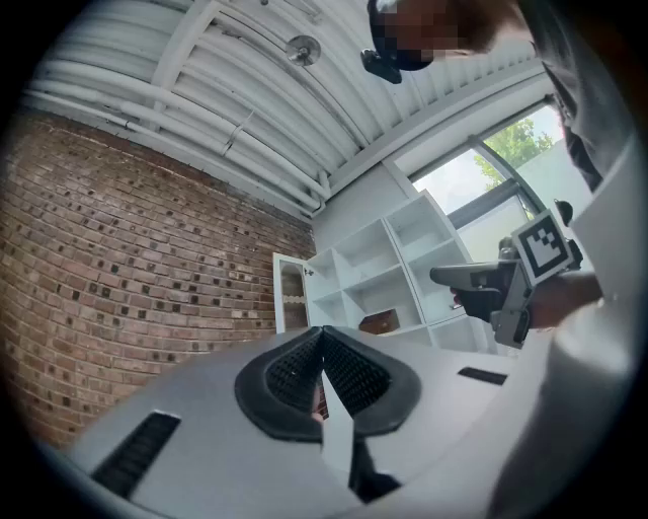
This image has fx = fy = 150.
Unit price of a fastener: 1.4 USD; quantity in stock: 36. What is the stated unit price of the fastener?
1.4 USD
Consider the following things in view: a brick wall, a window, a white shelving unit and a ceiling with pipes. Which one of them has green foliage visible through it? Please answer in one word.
Window
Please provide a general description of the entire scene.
The photo shows a tilted, wide-angle view of a room with a brick wall, a white ceiling with exposed pipes, and a white shelving unit near a window. A person wearing a dark cap is on the right, and a handheld device bearing a black-and-white square marker is visible close to them. Dark, textured gripper fingers appear in the foreground.
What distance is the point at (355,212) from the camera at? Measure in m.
1.490
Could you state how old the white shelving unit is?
Its age cannot be determined from the photo.
